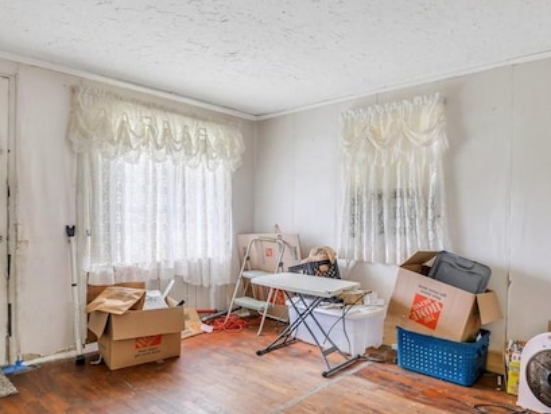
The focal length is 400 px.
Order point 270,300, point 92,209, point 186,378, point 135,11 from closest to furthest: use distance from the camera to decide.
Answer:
1. point 135,11
2. point 186,378
3. point 92,209
4. point 270,300

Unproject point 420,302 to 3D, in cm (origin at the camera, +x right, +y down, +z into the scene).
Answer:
(110, 73, 301)

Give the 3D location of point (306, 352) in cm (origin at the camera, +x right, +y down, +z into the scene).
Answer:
(27, 129, 347)

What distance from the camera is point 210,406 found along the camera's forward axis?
244 cm

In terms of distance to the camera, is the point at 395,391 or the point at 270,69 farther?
the point at 270,69

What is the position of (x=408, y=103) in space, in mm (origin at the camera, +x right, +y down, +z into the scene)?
(1174, -910, 3555)

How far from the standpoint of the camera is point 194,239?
4.17m

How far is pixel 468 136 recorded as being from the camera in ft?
10.8

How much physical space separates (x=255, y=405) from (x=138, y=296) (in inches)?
50.7

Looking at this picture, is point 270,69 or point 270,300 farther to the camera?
point 270,300

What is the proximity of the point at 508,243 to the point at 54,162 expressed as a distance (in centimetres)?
366

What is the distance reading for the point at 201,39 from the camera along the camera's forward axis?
274 centimetres

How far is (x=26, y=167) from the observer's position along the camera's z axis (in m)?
3.05

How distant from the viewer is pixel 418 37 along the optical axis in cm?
273

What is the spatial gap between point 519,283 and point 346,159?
5.89 ft

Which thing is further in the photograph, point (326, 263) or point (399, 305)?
point (326, 263)

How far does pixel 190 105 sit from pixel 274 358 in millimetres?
2671

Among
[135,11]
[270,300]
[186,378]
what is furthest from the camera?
[270,300]

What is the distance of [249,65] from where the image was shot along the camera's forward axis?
10.6 feet

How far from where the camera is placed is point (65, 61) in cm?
314

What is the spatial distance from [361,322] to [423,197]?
1.20 metres

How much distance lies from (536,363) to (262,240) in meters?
2.76

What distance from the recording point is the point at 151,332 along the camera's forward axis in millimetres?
3078
